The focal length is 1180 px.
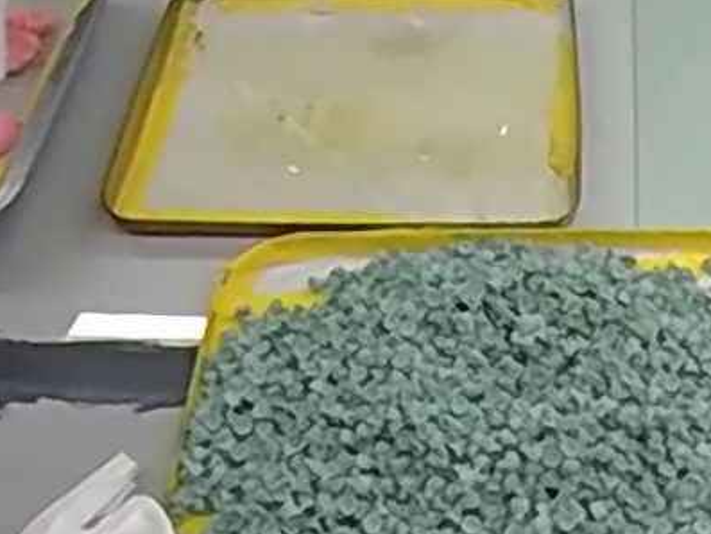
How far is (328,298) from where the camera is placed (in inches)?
22.66

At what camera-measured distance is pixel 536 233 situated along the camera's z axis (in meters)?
0.584

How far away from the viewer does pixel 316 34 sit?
0.719m

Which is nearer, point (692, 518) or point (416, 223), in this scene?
point (692, 518)

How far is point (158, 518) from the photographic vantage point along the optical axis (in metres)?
0.502

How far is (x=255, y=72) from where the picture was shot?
698 millimetres

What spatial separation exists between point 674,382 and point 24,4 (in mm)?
436

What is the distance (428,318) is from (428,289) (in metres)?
0.017

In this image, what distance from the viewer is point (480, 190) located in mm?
618

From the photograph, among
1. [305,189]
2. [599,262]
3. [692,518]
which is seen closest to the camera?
[692,518]

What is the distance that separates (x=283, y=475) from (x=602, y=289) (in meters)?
0.167

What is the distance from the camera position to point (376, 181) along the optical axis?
62.2 cm

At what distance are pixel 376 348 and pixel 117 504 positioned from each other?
0.424ft

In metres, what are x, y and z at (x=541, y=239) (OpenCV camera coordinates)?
(0.093, -0.014, 0.580)

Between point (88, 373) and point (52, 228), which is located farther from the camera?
point (52, 228)

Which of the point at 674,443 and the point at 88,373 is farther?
the point at 88,373

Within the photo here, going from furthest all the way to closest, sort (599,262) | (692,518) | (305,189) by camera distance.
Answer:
1. (305,189)
2. (599,262)
3. (692,518)

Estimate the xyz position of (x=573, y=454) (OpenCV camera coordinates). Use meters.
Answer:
(0.090, 0.076, 0.478)

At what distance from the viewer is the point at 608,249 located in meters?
0.563

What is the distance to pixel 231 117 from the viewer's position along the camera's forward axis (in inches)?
26.30

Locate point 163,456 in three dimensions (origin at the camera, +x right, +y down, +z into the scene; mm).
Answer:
(-83, 83, 532)

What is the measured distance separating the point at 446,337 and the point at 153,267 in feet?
0.552

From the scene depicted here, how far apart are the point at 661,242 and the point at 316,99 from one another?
21.9 centimetres
